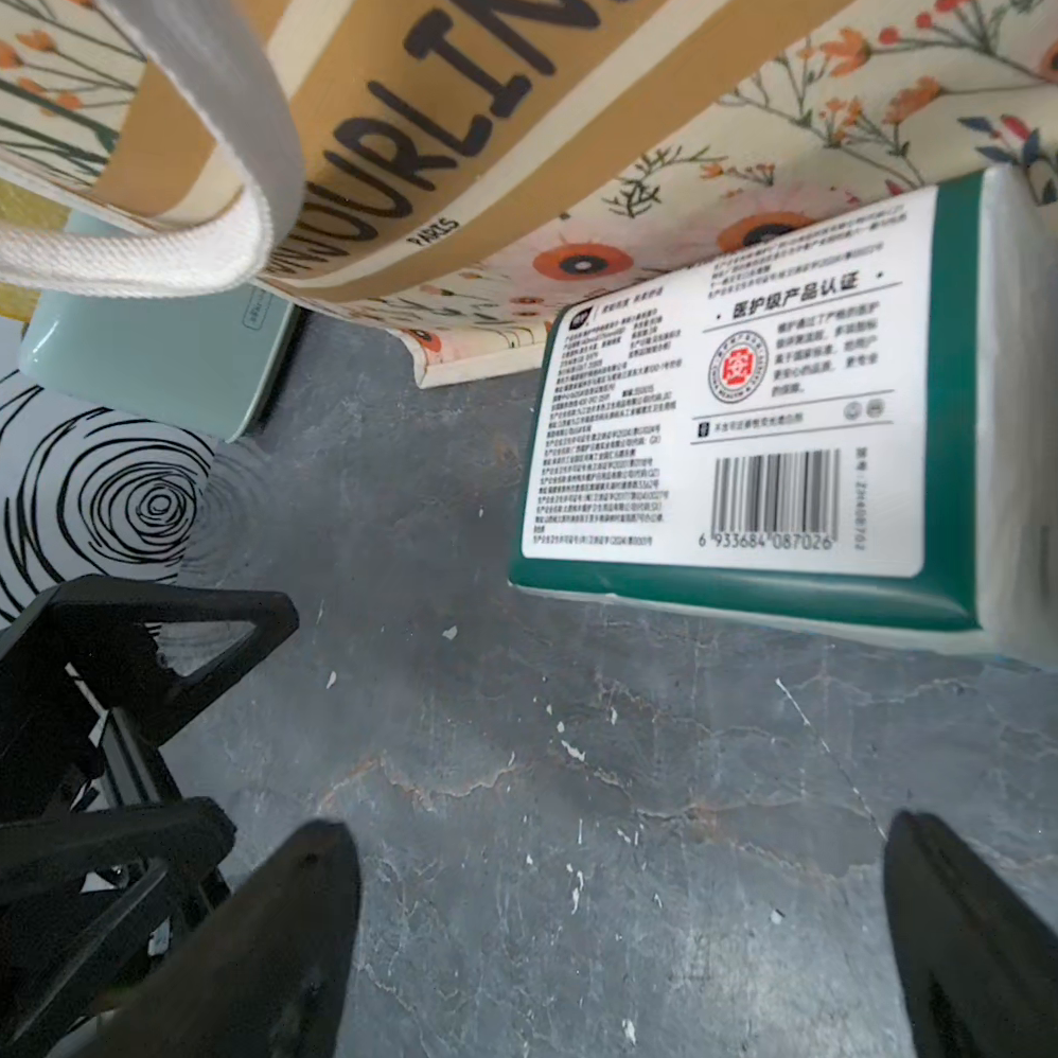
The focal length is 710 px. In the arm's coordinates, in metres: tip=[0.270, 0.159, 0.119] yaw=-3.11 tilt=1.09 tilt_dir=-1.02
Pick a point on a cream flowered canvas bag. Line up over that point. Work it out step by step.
Cream flowered canvas bag: pixel (600, 39)
Going straight down, the gripper lands at: (948, 825)
Offset right in the image: about -0.002 m
Offset up in the image: about 0.139 m
Image right, in the arm's axes = (cos(yaw), sin(yaw)) = (cos(-3.11), sin(-3.11)) = (-1.000, -0.032)
Image up, in the arm's axes = (-sin(yaw), cos(yaw)) = (0.032, -1.000)
Move = offset right * image right + offset up * image up = -0.002 * (-1.000, -0.032) + 0.139 * (0.032, -1.000) = (0.006, -0.139) m
Goal = tip + move = (0.270, 0.159) + (0.006, -0.139) = (0.276, 0.020) m
Distance to move = sqrt(0.006^2 + (-0.139)^2) = 0.139 m
Lined up before the move (within 0.02 m)? 0.139 >= 0.02, so no
